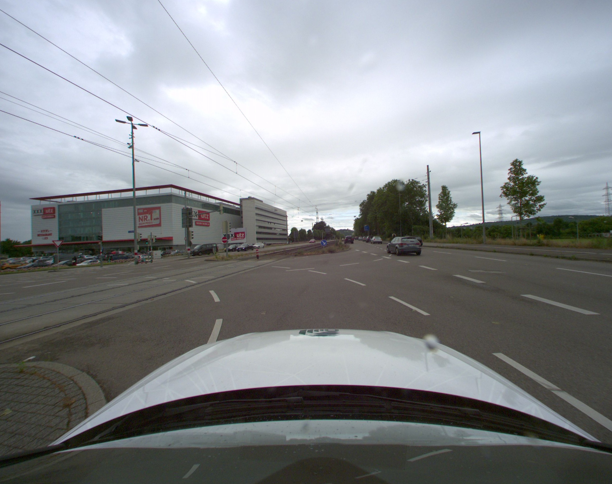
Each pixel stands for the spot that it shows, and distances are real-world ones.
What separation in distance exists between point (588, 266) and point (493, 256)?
17.6 feet

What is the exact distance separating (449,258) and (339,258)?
6.90 metres

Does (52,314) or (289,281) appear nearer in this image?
(52,314)

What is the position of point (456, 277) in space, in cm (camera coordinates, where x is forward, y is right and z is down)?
(811, 511, 120)

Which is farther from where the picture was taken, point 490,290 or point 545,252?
point 545,252

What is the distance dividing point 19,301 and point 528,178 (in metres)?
32.3

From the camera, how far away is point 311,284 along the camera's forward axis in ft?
26.5

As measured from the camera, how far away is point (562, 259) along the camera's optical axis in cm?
1197

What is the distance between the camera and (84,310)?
602 cm

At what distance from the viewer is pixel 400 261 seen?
13.5 metres

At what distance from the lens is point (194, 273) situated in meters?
12.6

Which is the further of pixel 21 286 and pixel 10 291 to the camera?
pixel 21 286

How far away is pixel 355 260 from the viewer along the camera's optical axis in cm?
1546

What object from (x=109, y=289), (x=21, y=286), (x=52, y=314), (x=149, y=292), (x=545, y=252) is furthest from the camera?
(x=545, y=252)

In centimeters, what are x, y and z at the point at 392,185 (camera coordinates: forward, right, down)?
(5422, 1976, -1266)

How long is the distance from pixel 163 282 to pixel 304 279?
5605 mm

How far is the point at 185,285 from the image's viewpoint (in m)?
8.84

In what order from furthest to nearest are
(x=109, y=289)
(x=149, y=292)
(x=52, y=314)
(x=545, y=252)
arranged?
(x=545, y=252)
(x=109, y=289)
(x=149, y=292)
(x=52, y=314)

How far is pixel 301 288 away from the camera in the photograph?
7.49 metres

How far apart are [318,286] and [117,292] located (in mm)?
6448

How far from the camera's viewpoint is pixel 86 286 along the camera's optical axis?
33.4 feet

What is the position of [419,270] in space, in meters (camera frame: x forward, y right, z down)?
(9.98, 4.74, 1.16)

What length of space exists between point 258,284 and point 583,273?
11.0 m
